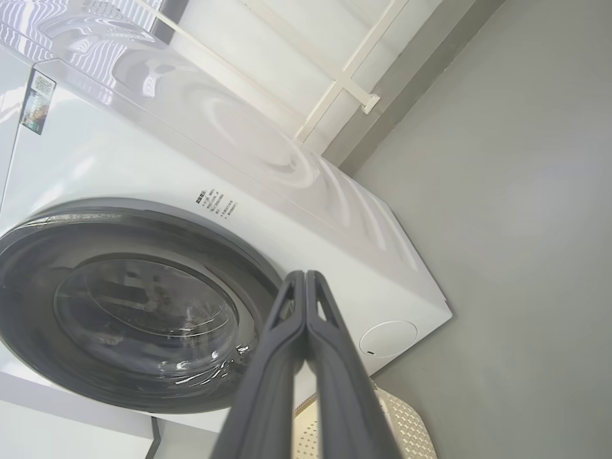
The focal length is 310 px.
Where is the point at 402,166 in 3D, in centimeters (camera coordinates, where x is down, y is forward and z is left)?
(-19.8, 101.3, -30.1)

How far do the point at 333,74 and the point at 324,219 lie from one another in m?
0.906

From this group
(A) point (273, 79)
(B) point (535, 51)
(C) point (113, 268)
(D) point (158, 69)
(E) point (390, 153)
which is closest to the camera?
(C) point (113, 268)

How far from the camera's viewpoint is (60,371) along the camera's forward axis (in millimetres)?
514

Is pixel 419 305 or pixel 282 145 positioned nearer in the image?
pixel 419 305

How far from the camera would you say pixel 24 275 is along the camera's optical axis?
1.311ft

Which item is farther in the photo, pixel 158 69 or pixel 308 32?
pixel 308 32

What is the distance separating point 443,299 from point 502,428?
225 mm

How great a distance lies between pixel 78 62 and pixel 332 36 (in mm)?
1045

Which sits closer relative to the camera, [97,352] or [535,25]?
[97,352]

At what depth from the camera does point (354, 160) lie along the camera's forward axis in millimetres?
1240

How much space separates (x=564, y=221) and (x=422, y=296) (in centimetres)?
25.7

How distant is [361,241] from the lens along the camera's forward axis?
0.538 metres

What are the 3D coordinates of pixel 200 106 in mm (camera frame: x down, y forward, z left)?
(-203, 530, 176)

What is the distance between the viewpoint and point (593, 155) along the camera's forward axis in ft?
1.741

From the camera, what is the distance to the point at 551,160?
591mm

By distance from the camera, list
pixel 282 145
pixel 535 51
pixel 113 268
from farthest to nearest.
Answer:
pixel 535 51
pixel 282 145
pixel 113 268

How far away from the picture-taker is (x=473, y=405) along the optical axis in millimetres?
476

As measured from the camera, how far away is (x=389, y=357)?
0.609 meters

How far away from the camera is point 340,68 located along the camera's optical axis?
47.98 inches

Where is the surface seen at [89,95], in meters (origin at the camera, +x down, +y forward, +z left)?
(-0.143, 0.333, 0.231)

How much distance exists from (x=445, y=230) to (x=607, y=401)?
42.4 cm

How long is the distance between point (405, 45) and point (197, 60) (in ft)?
2.640
